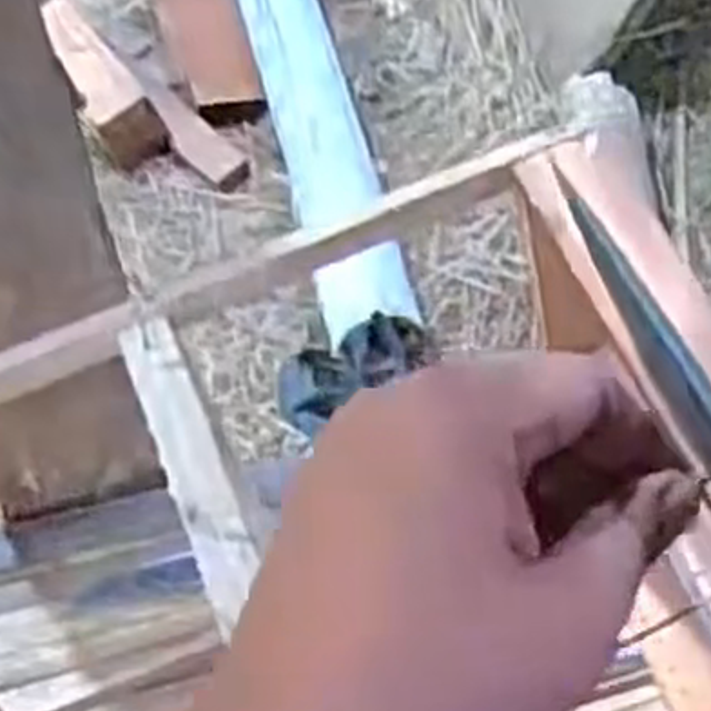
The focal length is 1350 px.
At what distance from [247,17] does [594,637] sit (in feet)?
3.89

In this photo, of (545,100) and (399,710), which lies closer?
(399,710)

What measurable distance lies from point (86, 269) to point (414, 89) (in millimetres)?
869

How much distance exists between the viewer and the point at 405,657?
0.940 ft

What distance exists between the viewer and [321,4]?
1.45 metres

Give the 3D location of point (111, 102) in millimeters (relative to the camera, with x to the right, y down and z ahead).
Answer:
(-227, -237, 1300)

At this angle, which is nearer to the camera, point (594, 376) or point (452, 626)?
point (452, 626)

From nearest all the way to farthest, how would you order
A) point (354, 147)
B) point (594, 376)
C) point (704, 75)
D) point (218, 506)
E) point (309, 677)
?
point (309, 677)
point (594, 376)
point (218, 506)
point (354, 147)
point (704, 75)

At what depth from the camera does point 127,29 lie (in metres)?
1.46

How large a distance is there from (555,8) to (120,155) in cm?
45.5

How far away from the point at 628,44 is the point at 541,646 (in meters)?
1.11

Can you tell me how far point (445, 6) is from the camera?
142.2cm

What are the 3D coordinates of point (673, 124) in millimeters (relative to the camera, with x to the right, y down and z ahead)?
(317, -230, 1336)

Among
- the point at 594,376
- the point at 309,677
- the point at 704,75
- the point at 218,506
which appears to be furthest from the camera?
the point at 704,75

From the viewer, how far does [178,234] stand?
130.1 cm

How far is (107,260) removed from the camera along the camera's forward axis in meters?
0.56

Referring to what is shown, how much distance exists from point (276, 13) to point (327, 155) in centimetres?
23.7

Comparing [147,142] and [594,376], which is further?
[147,142]

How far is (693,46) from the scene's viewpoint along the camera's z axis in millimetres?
1419

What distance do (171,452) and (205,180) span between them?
0.98 metres

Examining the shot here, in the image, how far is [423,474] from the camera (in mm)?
295

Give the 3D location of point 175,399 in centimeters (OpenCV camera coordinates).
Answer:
(-5.2, 1.3, 39.5)

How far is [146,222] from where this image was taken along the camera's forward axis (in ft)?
4.29
